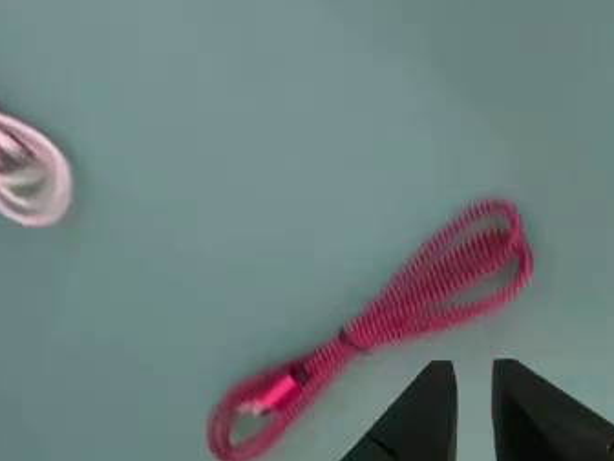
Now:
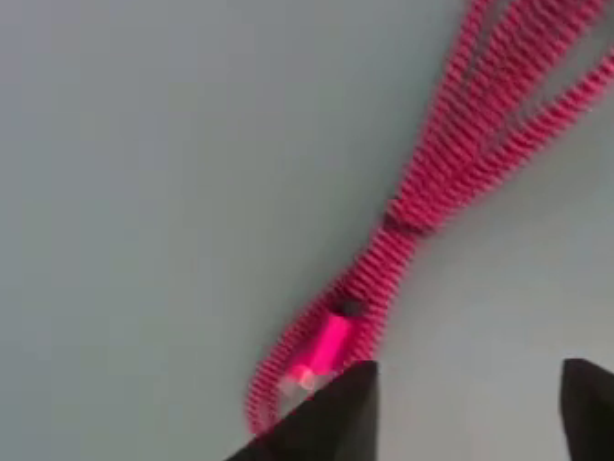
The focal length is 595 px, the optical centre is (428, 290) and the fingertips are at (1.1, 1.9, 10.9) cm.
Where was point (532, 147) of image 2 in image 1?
[440, 326]
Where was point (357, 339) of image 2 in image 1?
[296, 395]
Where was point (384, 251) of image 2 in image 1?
[333, 351]
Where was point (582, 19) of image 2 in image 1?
[485, 270]
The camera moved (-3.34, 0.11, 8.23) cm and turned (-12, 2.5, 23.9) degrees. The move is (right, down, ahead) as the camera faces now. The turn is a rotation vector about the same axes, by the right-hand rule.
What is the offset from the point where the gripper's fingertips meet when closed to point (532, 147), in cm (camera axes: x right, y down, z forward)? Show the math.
In image 1: (440, 326)
Lens distortion: small
Corrected for the turn = (440, 326) rotated by (12, -2.5, -23.9) degrees = (402, 202)
Disparity in x = 402 − 532 = -130 px
Pixels from centre = 402 − 428 = -26 px
Depth = (focal length × move right − pixels from centre × move ahead) / disparity = (595 × (-3.34) − (-26) × 8.23) / (-130) = (-1987.3 − (-213.98)) / (-130) = -1773.32 / (-130) = 13.6 cm
Right of the camera = (x − centre x) × depth / focal length = (532 − 428) × 13.6 / 595 = 2.4 cm
Down from the camera = (y − centre y) × depth / focal length = (147 − 290) × 13.6 / 595 = -3.3 cm
Offset = (right, down, depth) − fingertips = (2.4, -3.3, 13.6) − (1.1, 1.9, 10.9) = (1.3, -5.2, 2.7) cm
Between the fingers? no
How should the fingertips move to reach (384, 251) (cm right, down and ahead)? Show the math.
In image 1: (333, 351)
Lens distortion: small
Corrected for the turn = (333, 351) rotated by (12, -2.5, -23.9) degrees = (315, 268)
Disparity in x = 315 − 384 = -69 px
Pixels from centre = 315 − 428 = -113 px
Depth = (focal length × move right − pixels from centre × move ahead) / disparity = (595 × (-3.34) − (-113) × 8.23) / (-69) = (-1987.3 − (-929.99)) / (-69) = -1057.31 / (-69) = 15.3 cm
Right of the camera = (x − centre x) × depth / focal length = (384 − 428) × 15.3 / 595 = -1.1 cm
Down from the camera = (y − centre y) × depth / focal length = (251 − 290) × 15.3 / 595 = -1.0 cm
Offset = (right, down, depth) − fingertips = (-1.1, -1.0, 15.3) − (1.1, 1.9, 10.9) = (-2.2, -2.9, 4.4) cm
Between the fingers? no
